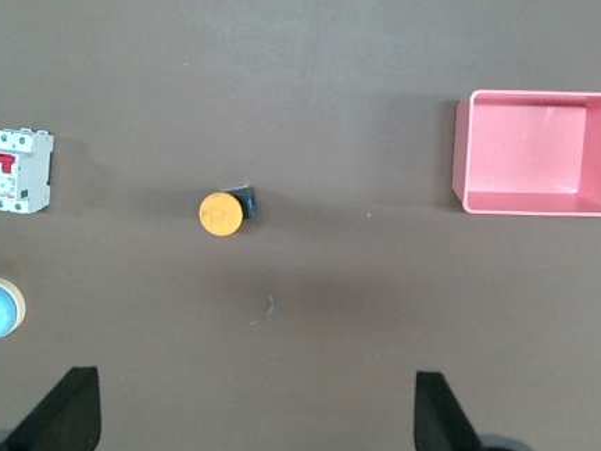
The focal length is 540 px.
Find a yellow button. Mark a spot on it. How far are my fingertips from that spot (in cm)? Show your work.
Where the fingertips would meet: pixel (262, 385), depth ≈ 16.4 cm
Yellow button: pixel (221, 215), depth ≈ 47.8 cm
Ahead = object depth - fingertip depth = 47.8 - 16.4 = 31.4 cm
Right of the fingertips ≈ -5.7 cm
Down from the fingertips ≈ -3.6 cm
Straight-line distance = √(ahead² + right² + down²) = √(31.4² + (-5.7)² + (-3.6)²) = 32.1 cm
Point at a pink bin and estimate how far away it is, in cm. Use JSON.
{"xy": [536, 153], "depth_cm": 53.9}
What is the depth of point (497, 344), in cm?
57.3
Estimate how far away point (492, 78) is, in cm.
53.1
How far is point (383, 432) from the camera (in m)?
0.592
